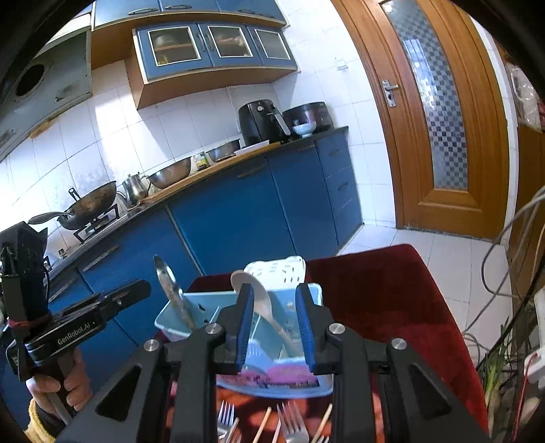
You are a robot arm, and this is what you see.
- Where along the depth axis is the spot at (215, 104), counting from the camera, in centimeters? Roughly is fine.
- The depth of the spot at (215, 104) is 116cm.
- 200cm — is the spot at (244, 195) closer than that to the camera?
- Yes.
- Say the depth of the spot at (336, 271). Answer in centimeters. Roughly is fine.
- The spot at (336, 271) has a depth from the camera of 41cm.
- What's the distance from my viewpoint to the spot at (181, 345), in centimeters? Roughly is fine.
- The distance from the camera to the spot at (181, 345) is 7cm.
- Of the spot at (178, 220) and the spot at (408, 142), which lies nearer to the camera?
- Comparing how far the spot at (178, 220) and the spot at (408, 142) are from the camera, the nearer is the spot at (178, 220).
